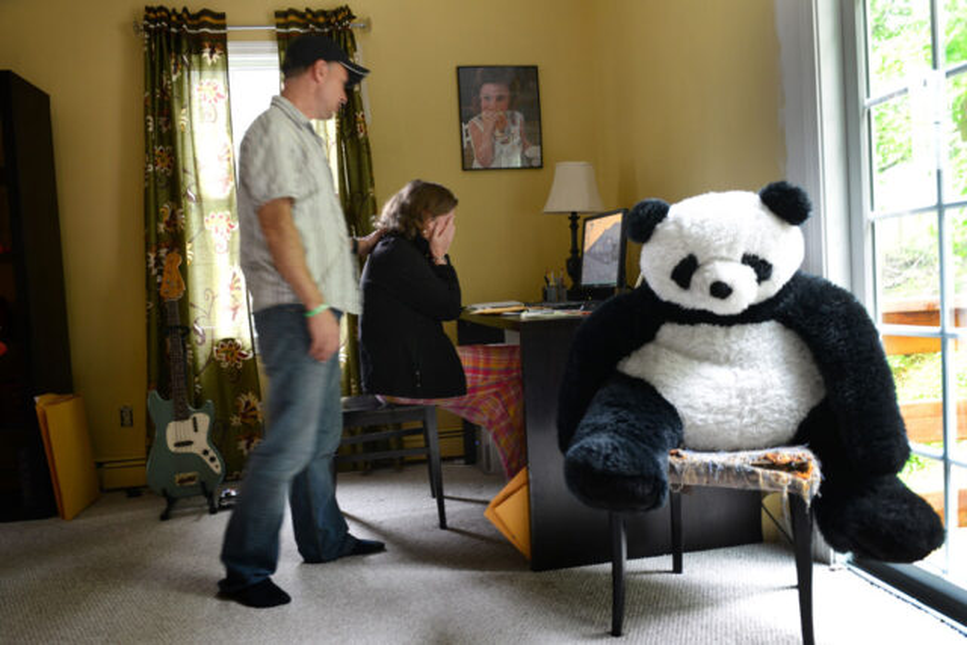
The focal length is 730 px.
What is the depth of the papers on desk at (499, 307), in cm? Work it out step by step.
Edge pixels: (465, 310), (525, 305)
Real size: about 21.5 cm
Size in pixels = sqrt((525 - 465)^2 + (310 - 305)^2) = 60 px
Distance from the camera = focal length * real size / size in pixels = 730 * 21.5 / 60 = 261.6 cm
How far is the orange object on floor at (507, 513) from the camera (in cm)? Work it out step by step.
Edge pixels: (523, 467), (527, 559)
Real size: about 24.4 cm
Size in pixels = sqrt((527 - 523)^2 + (559 - 467)^2) = 92 px
Distance from the camera = focal length * real size / size in pixels = 730 * 24.4 / 92 = 193.6 cm
